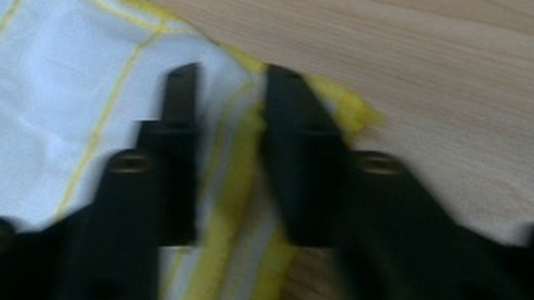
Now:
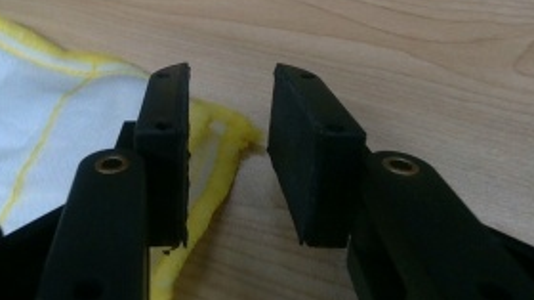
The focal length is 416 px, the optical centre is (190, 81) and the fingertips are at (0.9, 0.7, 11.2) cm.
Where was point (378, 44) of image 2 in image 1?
[527, 32]
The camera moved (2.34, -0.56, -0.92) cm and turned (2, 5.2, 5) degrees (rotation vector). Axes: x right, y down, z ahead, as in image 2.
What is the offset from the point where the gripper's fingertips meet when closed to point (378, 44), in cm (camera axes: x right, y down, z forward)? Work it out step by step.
Match in image 1: (527, 32)
Lens distortion: small
Without the rotation = (527, 32) rotated by (-2, -5.2, -5) degrees = (463, 24)
Disparity in x = 463 - 378 = 85 px
Pixels from centre = 463 - 190 = 273 px
Depth = (focal length * move right - pixels from centre * move ahead) / disparity = (416 * 2.34 - 273 * (-0.92)) / 85 = (973.44 - (-251.16)) / 85 = 1224.6 / 85 = 14.4 cm
Right of the camera = (x - centre x) * depth / focal length = (378 - 190) * 14.4 / 416 = 6.5 cm
Down from the camera = (y - centre y) * depth / focal length = (44 - 81) * 14.4 / 416 = -1.3 cm
From the fingertips = (right, down, depth) - fingertips = (6.5, -1.3, 14.4) - (0.9, 0.7, 11.2) = (5.6, -2.0, 3.2) cm
If I closed now, would that point be between the fingertips? no
